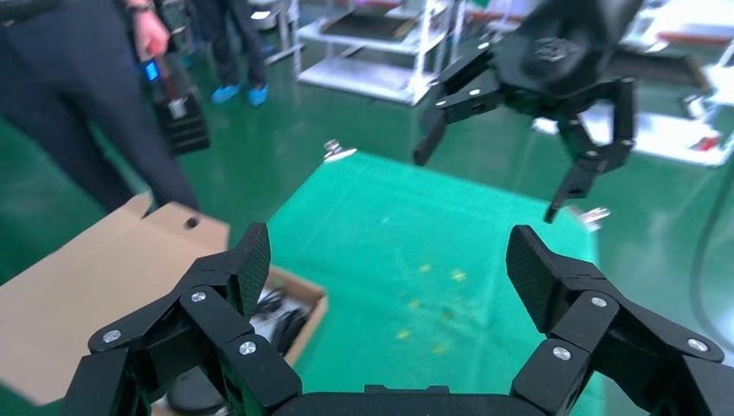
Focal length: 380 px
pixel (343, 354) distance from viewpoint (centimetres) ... 53.1
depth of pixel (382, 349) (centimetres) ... 53.6
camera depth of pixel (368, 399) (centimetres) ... 7.0
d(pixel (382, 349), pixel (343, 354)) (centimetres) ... 5.6
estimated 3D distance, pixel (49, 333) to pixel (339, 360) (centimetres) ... 36.8
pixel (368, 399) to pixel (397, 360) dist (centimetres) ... 48.8
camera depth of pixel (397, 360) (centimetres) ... 52.5
